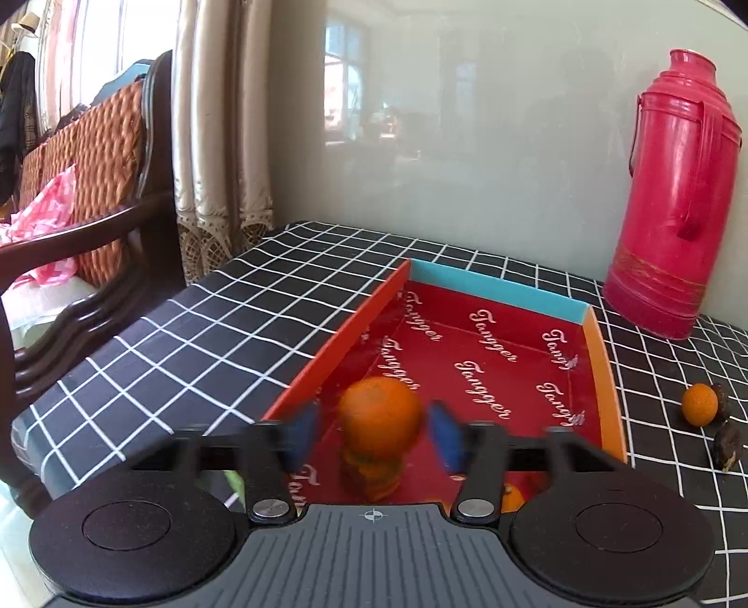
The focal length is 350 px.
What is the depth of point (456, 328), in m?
0.303
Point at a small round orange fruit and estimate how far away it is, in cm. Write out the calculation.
Location: (380, 412)
Edge pixels: (381, 376), (381, 459)
Size in pixels = 459 - 376 = 83 px
Real size ≈ 3.3 cm
Distance = focal length * real size / size in pixels = 350 * 3.3 / 83 = 13.9 cm
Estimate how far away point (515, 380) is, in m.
0.250
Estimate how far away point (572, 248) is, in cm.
44.5
